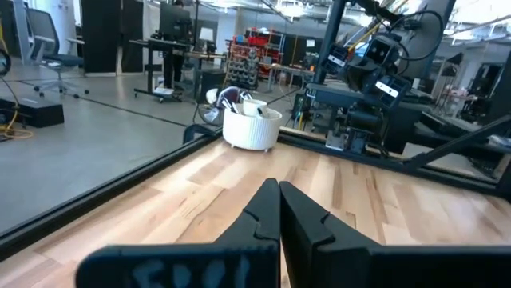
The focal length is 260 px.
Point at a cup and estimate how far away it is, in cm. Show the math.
Pixel: (252, 107)
Endpoints: (243, 108), (266, 108)
Span in pixels = 266 - 243 = 23 px
Real span ≈ 5.7 cm
Depth = focal length · real span / span in pixels = 260 · 5.7 / 23 = 64.4 cm
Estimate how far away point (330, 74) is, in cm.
59.0
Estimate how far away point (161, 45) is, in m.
3.908
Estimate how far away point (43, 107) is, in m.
2.601
